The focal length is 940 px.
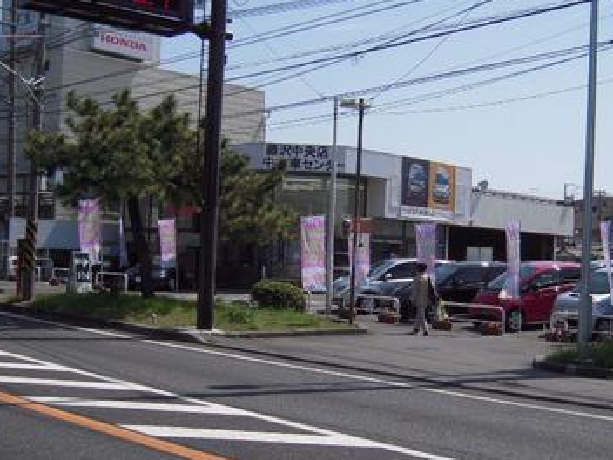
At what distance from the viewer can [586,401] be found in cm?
1251

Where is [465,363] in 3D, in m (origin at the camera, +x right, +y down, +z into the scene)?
(2.90, 2.43, 16.90)

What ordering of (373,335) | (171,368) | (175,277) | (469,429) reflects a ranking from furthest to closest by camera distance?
1. (175,277)
2. (373,335)
3. (171,368)
4. (469,429)

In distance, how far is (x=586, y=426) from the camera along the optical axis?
1033 cm

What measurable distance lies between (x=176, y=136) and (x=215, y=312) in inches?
202

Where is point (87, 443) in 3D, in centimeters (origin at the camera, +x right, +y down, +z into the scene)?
(-189, 185, 823)

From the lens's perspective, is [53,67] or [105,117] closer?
[105,117]

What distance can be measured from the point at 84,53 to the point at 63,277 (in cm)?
1527

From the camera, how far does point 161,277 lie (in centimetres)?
3897

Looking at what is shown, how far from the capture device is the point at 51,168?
80.6 feet

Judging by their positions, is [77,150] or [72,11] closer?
[72,11]

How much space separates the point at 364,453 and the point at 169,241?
70.8ft

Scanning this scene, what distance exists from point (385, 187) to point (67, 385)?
32989mm

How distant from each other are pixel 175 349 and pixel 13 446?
9792mm

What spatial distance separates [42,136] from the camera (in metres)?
24.7

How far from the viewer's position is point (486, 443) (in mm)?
8936

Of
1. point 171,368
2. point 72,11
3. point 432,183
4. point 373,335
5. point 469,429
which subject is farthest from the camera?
point 432,183

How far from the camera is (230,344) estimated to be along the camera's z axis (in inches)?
769

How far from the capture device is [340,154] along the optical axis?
136 ft

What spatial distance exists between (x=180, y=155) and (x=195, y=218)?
69.9 ft

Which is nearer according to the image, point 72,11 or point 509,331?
point 72,11

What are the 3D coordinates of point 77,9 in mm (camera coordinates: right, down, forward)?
(-4278, -4122, 18151)

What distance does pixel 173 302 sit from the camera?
2404 centimetres
